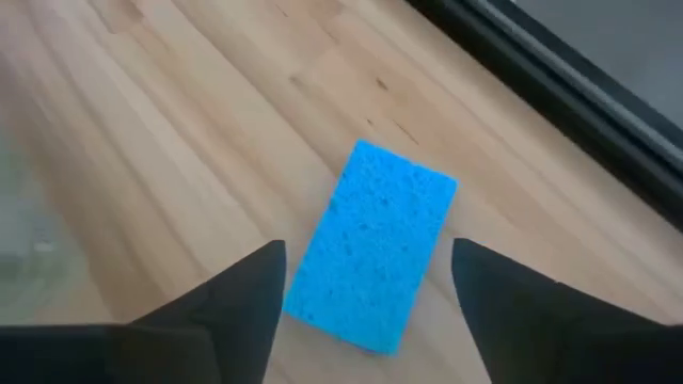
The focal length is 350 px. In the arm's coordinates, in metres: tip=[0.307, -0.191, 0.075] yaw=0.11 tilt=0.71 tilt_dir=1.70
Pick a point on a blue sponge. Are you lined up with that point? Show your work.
Blue sponge: pixel (372, 259)
Going straight down, the gripper lands at: (361, 279)
Offset right in the picture ≈ 0.006 m
Offset up in the picture ≈ 0.010 m
Picture right, in the arm's axes = (cos(yaw), sin(yaw)) = (cos(0.11), sin(0.11)) = (0.994, 0.110)
Picture up, in the arm's axes = (-sin(yaw), cos(yaw)) = (-0.110, 0.994)
Move = offset right × picture right + offset up × picture up = 0.006 × (0.994, 0.110) + 0.010 × (-0.110, 0.994) = (0.005, 0.011) m
New position = tip + move = (0.307, -0.191) + (0.005, 0.011) = (0.312, -0.180) m
Distance to move = √(0.005² + 0.011²) = 0.012 m
Lined up (within 0.02 m)? 0.012 < 0.02, so yes
